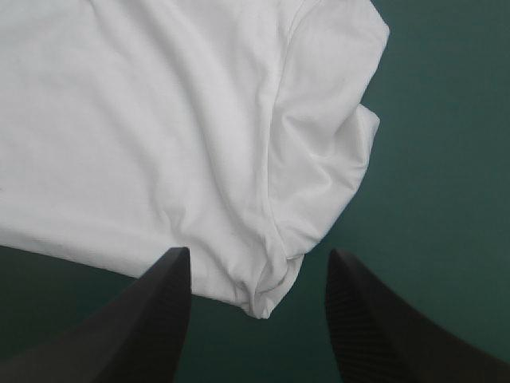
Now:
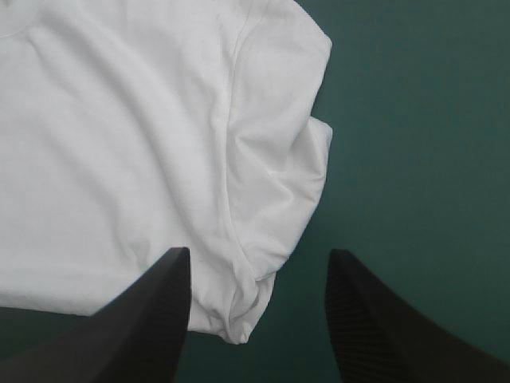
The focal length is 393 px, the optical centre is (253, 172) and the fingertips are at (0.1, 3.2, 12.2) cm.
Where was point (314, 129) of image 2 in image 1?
[362, 117]
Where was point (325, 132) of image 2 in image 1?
[372, 121]
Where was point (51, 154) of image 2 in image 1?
[98, 113]
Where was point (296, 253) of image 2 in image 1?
[325, 240]
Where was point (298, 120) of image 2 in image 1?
[347, 105]
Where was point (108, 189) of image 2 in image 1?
[150, 153]
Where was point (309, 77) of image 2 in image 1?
[363, 64]
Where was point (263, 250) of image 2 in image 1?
[296, 231]
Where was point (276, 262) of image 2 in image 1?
[307, 243]
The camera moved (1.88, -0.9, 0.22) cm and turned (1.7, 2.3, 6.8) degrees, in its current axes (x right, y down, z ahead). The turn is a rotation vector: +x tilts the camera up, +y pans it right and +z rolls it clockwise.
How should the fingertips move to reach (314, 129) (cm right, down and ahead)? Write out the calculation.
Match in image 1: (362, 117)
Lens distortion: small
Corrected for the turn = (362, 117) rotated by (-1.7, -2.3, -6.8) degrees = (338, 118)
Shift in x = 338 - 314 = 24 px
Pixels from centre = 338 - 253 = 85 px
Depth = (focal length × move right - pixels from centre × move ahead) / shift = (393 × 1.88 - 85 × 0.22) / 24 = (738.84 - 18.7) / 24 = 720.14 / 24 = 30.0 cm
Right of the camera = (x - centre x) × depth / focal length = (314 - 253) × 30.0 / 393 = 4.7 cm
Down from the camera = (y - centre y) × depth / focal length = (129 - 172) × 30.0 / 393 = -3.3 cm
From the fingertips = (right, down, depth) - fingertips = (4.7, -3.3, 30.0) - (0.1, 3.2, 12.2) = (4.6, -6.5, 17.8) cm
Between the fingers? no
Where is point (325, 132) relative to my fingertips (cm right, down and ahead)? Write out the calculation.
Match in image 1: (372, 121)
Lens distortion: small
Corrected for the turn = (372, 121) rotated by (-1.7, -2.3, -6.8) degrees = (349, 121)
Shift in x = 349 - 325 = 24 px
Pixels from centre = 349 - 253 = 96 px
Depth = (focal length × move right - pixels from centre × move ahead) / shift = (393 × 1.88 - 96 × 0.22) / 24 = (738.84 - 21.12) / 24 = 717.72 / 24 = 29.9 cm
Right of the camera = (x - centre x) × depth / focal length = (325 - 253) × 29.9 / 393 = 5.5 cm
Down from the camera = (y - centre y) × depth / focal length = (132 - 172) × 29.9 / 393 = -3.0 cm
From the fingertips = (right, down, depth) - fingertips = (5.5, -3.0, 29.9) - (0.1, 3.2, 12.2) = (5.4, -6.2, 17.7) cm
Between the fingers? no
